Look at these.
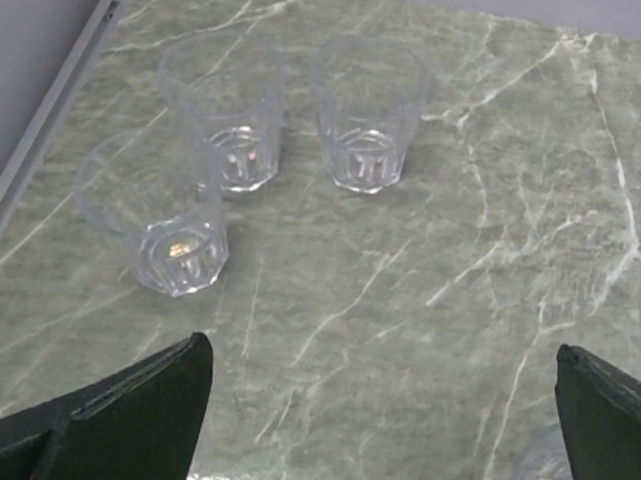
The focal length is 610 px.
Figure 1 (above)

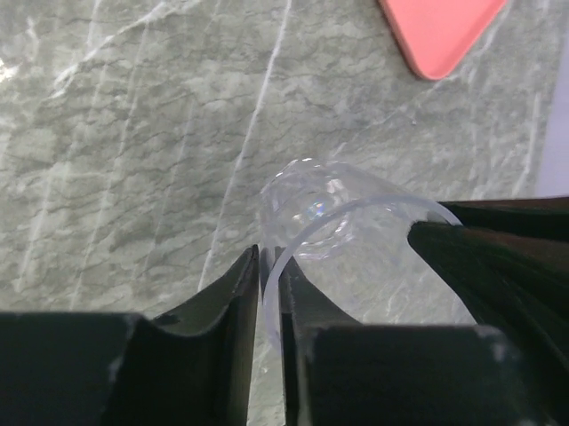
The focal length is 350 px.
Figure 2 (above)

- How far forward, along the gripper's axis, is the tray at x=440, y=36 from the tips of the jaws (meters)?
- 0.24 m
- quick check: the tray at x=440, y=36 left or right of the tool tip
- right
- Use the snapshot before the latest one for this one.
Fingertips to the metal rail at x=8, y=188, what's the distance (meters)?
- 0.45 m
